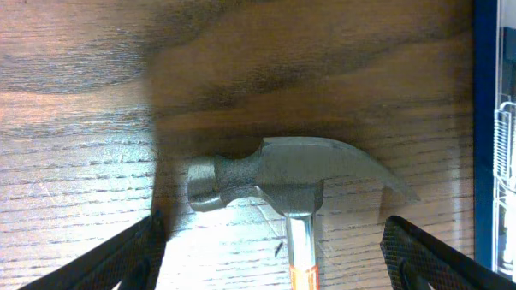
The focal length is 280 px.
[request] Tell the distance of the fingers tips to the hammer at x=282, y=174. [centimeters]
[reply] Around 3.0 centimeters to the hammer at x=282, y=174.
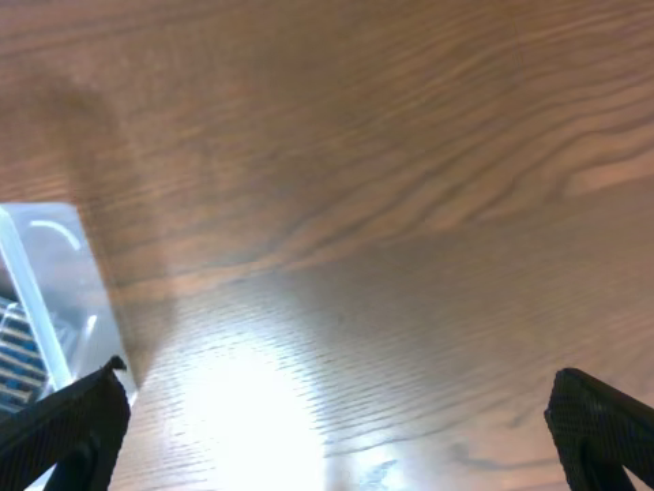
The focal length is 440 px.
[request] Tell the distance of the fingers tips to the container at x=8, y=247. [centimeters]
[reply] Around 21.9 centimeters to the container at x=8, y=247.
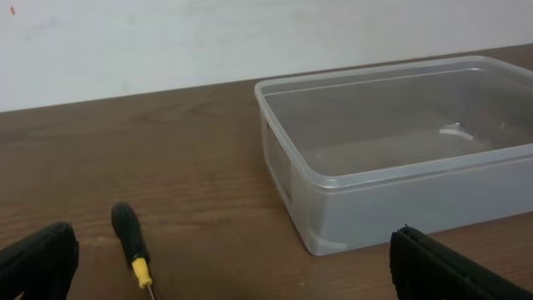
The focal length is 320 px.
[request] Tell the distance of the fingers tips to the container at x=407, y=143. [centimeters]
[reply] Around 39.6 centimeters to the container at x=407, y=143.
